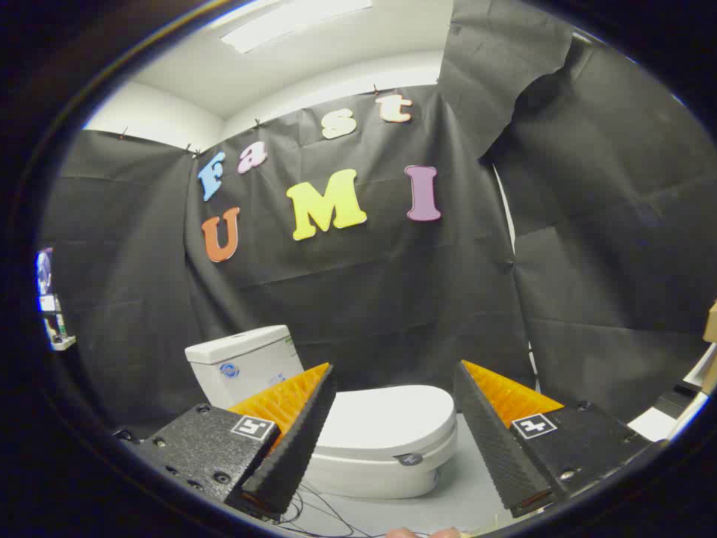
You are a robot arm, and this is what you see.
What's the camera depth reading for the point at [442, 289]? In cm, please. Format: JSON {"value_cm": 109.3}
What's farther from the viewpoint: the point at [467, 235] or the point at [358, 356]? Format: JSON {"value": "point at [358, 356]"}
Which of these two is further from the camera: the point at [422, 208], the point at [258, 247]? Format: JSON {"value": "point at [258, 247]"}
the point at [308, 122] further than 170 cm from cam
Format: JSON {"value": false}
The point at [438, 132]: less than 53 cm from camera? Format: JSON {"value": false}
Say how far the point at [358, 356] is from the point at [308, 122]. In cm, please. Format: JSON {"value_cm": 162.7}
